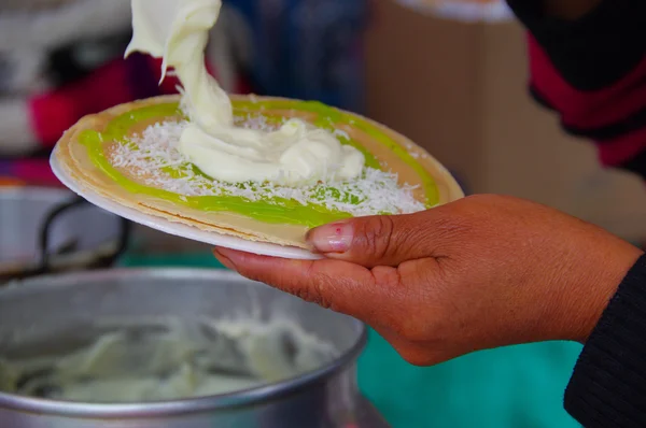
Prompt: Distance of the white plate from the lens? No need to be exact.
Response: 396 mm from the camera.

